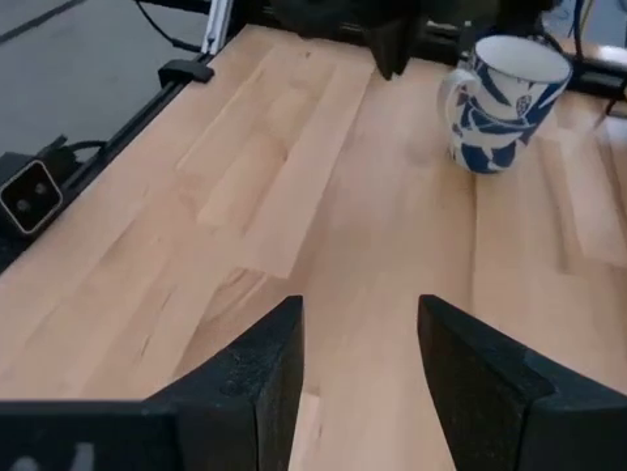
depth to the mug at pixel (495, 98): 361 millimetres
object width the mug at pixel (495, 98): 90 millimetres
distance from the handle at pixel (461, 79) to the mug at pixel (495, 98): 36 millimetres
